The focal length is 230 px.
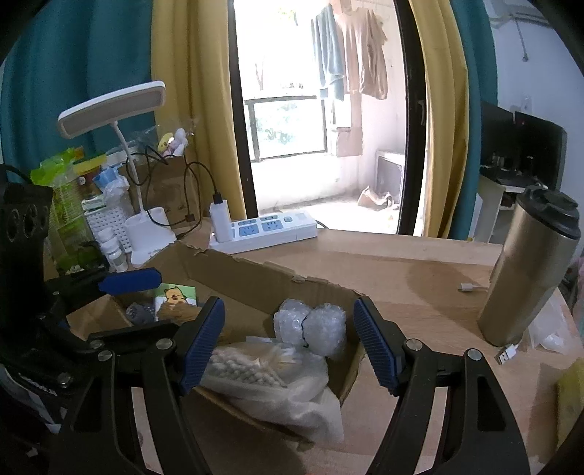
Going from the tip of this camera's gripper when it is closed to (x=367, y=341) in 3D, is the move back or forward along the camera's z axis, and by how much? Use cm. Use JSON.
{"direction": "back", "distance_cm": 4.1}

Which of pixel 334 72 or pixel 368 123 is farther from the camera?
pixel 368 123

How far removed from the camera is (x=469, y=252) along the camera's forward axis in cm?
29.9

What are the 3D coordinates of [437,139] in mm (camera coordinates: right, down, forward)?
(518, -347, 605)

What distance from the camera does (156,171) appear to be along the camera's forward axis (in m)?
0.380

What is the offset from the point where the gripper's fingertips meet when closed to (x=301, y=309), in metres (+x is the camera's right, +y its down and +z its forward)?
(0.010, 0.026, 0.065)

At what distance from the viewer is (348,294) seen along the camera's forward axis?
185 millimetres

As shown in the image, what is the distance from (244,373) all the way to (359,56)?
175.5 centimetres

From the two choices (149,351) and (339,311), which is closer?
(149,351)

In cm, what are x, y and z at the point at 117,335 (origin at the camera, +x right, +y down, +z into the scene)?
(-8.3, 4.7, 7.8)

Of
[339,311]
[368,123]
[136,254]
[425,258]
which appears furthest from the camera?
[368,123]

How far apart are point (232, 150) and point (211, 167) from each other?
0.067 metres

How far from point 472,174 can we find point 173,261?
1024 millimetres

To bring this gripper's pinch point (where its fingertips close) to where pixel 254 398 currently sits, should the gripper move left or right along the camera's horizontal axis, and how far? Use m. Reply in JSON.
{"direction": "left", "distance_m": 0.021}

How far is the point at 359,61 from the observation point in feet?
3.772

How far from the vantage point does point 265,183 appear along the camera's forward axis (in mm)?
2199

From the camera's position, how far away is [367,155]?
2235 mm

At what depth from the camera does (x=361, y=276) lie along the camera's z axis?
29.7 cm

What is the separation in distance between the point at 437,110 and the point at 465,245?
1.797ft

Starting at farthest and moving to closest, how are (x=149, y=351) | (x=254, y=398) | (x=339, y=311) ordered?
(x=339, y=311)
(x=254, y=398)
(x=149, y=351)

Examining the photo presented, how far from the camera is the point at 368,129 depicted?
6.769 ft

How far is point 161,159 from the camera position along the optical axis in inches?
14.66

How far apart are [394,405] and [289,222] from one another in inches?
12.87

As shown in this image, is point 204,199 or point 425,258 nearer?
point 425,258

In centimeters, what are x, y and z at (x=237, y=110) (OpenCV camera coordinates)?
(-15.9, -39.8, 60.6)

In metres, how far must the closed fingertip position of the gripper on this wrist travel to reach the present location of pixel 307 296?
0.082

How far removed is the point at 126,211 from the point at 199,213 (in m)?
0.172
